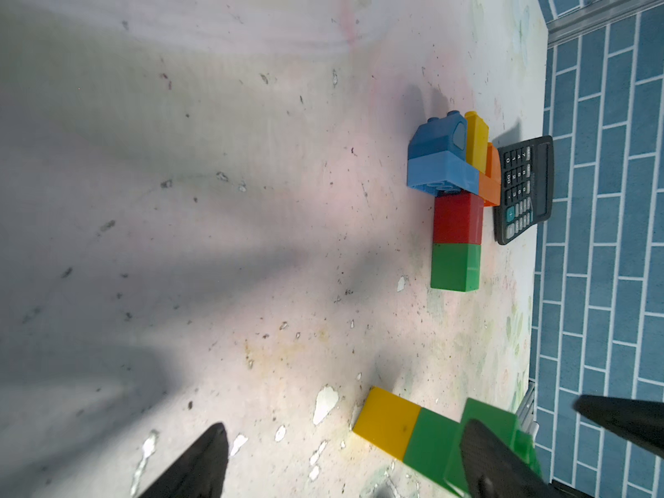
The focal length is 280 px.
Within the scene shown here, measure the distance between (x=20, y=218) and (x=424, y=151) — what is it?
0.675ft

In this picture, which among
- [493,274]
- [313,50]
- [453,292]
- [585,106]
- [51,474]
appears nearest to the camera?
[51,474]

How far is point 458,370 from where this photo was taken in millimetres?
300

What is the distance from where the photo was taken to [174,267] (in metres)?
0.11

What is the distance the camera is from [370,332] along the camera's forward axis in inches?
7.42

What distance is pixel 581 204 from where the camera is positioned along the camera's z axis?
1.870 ft

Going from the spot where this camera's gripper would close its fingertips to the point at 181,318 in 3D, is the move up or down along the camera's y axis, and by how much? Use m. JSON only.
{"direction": "up", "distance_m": 0.031}

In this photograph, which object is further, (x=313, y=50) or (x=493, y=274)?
(x=493, y=274)

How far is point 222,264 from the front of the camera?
119mm

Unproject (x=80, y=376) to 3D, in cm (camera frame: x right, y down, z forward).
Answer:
(-7.9, 3.7, 8.8)

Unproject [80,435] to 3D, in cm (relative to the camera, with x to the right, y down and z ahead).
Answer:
(-7.9, 5.5, 8.8)

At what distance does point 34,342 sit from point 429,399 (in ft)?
0.89

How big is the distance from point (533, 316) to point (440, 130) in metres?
0.64

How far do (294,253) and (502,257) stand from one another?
38.1 cm

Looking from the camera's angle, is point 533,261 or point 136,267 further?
point 533,261

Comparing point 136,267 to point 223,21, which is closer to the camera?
point 136,267

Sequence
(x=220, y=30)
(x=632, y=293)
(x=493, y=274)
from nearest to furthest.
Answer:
1. (x=220, y=30)
2. (x=493, y=274)
3. (x=632, y=293)

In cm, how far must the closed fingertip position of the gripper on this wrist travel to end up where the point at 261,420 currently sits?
5.9

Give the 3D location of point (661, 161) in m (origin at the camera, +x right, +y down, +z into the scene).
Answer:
(0.598, -0.149, 0.489)

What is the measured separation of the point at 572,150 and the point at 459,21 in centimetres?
49.8

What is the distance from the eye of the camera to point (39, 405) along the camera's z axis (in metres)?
0.08

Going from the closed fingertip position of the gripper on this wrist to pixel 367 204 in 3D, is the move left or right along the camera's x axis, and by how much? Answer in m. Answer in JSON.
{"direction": "right", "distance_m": 0.019}

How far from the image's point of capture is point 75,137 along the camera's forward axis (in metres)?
0.09

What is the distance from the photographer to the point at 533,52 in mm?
482

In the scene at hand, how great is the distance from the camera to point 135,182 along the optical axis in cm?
9.9

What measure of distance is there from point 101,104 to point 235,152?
43 millimetres

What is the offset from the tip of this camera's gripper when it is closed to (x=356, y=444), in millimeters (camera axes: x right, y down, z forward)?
(12, 68, 90)
